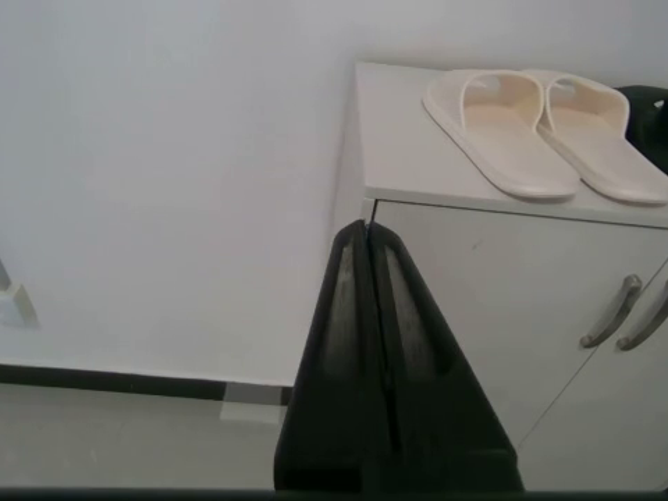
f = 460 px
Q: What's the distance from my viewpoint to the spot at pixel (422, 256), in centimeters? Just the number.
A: 35.2
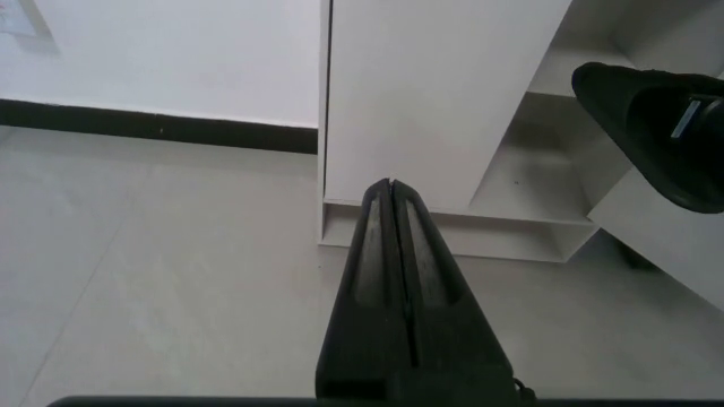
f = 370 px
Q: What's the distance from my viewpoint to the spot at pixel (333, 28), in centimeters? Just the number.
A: 39.0
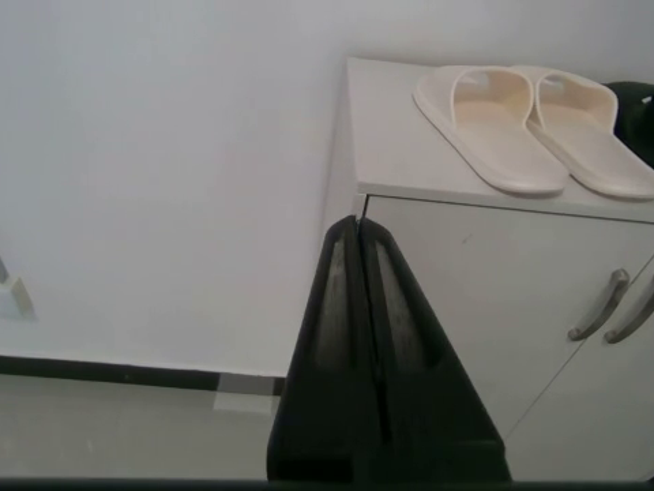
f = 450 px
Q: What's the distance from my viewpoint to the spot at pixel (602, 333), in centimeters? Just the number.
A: 42.6
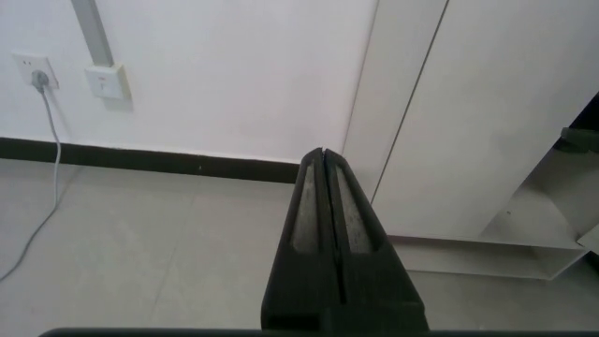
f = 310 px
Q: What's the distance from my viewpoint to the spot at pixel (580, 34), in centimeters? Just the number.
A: 35.5
